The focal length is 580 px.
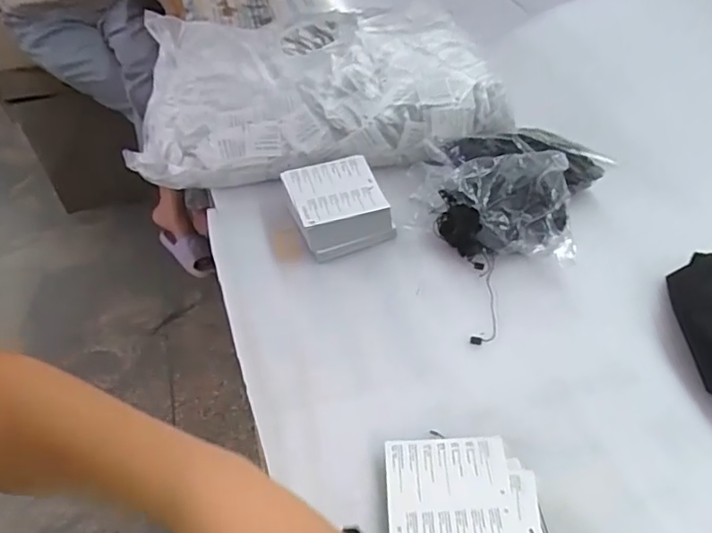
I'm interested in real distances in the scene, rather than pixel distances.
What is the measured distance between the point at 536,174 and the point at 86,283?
63.10 inches

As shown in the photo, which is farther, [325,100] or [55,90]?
[55,90]

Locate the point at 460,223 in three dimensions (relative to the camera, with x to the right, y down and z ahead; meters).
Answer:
(0.105, -0.043, 0.581)

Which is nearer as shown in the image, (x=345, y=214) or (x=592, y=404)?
(x=592, y=404)

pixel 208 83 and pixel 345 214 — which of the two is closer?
pixel 345 214

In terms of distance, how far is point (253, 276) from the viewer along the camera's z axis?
1.993 ft

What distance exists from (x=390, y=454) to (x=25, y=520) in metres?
1.06

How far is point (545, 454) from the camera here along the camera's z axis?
454 millimetres

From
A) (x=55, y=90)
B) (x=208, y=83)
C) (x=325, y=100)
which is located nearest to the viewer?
(x=325, y=100)

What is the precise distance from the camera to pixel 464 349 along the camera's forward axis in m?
0.52

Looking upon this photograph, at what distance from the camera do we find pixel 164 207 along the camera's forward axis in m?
1.67

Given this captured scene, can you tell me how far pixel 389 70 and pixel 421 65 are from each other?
0.128 feet

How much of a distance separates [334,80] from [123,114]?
111.1cm

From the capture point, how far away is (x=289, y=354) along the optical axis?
534 millimetres

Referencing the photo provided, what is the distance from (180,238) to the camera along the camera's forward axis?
161.4cm

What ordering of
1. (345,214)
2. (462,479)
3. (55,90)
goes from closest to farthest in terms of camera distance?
(462,479)
(345,214)
(55,90)

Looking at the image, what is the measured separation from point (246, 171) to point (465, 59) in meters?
0.29

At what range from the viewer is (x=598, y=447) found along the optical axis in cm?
45.7

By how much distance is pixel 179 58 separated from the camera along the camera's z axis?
0.81 metres

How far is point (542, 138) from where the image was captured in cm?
64.4

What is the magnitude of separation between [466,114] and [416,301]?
25.0cm

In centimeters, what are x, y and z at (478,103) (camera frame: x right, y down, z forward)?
(14.4, -19.1, 67.8)

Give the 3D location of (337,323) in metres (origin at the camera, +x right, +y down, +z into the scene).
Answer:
(-0.017, 0.053, 0.550)
